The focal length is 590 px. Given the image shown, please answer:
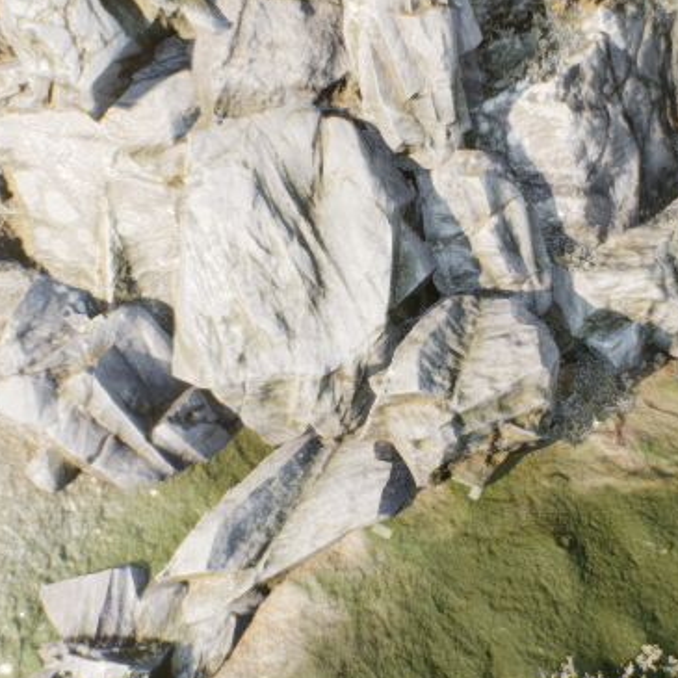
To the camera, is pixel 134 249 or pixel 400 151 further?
pixel 134 249

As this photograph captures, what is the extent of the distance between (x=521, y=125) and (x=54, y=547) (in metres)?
13.1

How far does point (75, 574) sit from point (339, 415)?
6.07 meters

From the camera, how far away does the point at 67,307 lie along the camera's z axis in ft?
45.2

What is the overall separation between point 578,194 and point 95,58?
1049 cm

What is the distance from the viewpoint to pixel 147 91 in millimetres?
13238

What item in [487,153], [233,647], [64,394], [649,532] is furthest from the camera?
[64,394]

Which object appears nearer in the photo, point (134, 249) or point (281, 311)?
point (281, 311)

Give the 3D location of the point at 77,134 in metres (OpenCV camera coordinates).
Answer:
(-5.60, -4.49, 13.51)

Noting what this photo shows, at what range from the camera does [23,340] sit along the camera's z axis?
1366 centimetres

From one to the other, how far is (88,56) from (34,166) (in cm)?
272

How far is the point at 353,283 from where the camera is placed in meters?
11.8

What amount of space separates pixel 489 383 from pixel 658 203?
661cm

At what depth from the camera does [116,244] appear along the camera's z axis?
1372 centimetres

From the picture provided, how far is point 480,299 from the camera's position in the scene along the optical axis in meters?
11.9

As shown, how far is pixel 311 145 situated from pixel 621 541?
9.69 metres

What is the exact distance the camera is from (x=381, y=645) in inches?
399

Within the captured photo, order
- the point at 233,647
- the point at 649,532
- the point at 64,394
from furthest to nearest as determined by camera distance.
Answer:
the point at 64,394 > the point at 233,647 > the point at 649,532

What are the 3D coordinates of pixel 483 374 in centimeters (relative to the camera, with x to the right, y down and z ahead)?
(271, 63, 1072)

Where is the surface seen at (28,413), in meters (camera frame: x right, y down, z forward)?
(-6.43, 1.52, 13.46)

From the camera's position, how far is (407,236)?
11.9 meters

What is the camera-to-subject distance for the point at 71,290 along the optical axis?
45.4 ft

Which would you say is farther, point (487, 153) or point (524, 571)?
point (487, 153)
